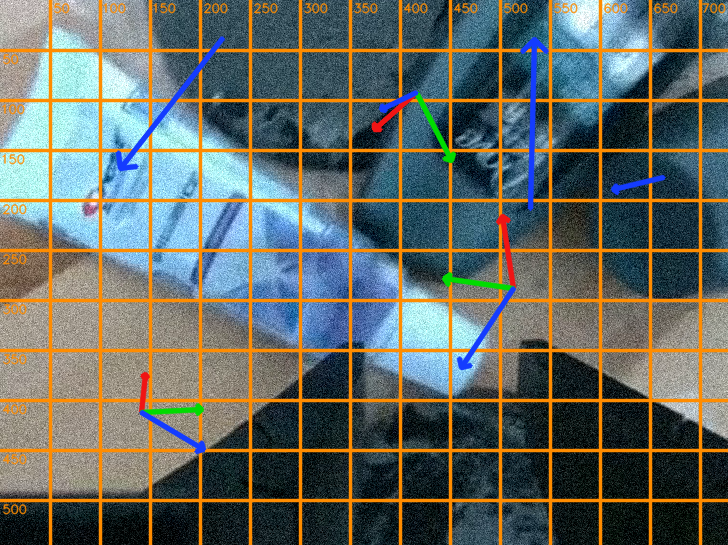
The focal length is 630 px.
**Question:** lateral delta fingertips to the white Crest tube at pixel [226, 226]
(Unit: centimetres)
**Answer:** 4.0 cm to the left.

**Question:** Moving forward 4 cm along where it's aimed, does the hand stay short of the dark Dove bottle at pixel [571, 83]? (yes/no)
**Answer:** No.

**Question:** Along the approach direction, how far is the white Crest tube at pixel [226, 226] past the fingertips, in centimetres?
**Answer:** Approximately 1.6 cm.

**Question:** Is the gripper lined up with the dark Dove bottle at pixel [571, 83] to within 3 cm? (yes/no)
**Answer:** No.

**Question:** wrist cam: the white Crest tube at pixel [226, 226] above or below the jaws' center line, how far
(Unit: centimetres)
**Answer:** 2.0 cm up.

